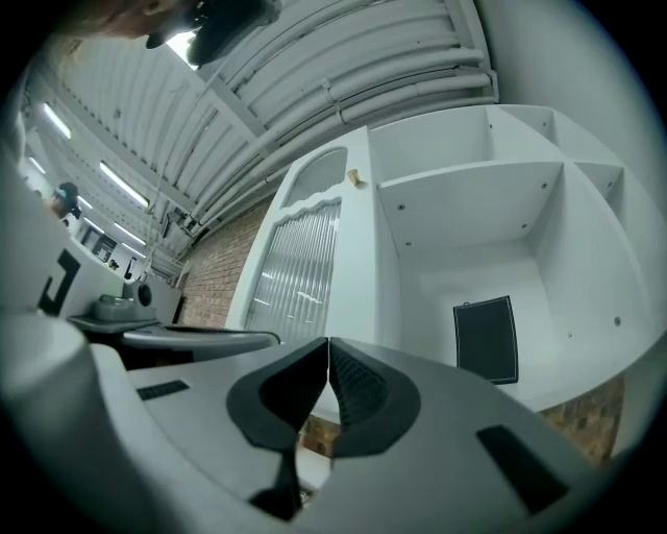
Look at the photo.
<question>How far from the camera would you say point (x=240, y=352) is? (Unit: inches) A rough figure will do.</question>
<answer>About 3 inches</answer>
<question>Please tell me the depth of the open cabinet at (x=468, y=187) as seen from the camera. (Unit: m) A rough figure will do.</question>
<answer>About 0.21 meters</answer>
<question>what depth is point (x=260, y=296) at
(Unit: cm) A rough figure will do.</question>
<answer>About 27 centimeters</answer>
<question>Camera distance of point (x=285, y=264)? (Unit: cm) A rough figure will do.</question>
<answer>About 28 centimeters</answer>
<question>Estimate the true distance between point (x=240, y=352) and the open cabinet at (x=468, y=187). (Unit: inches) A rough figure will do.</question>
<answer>About 15 inches</answer>
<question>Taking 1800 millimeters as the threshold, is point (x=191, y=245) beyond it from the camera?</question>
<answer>Yes</answer>
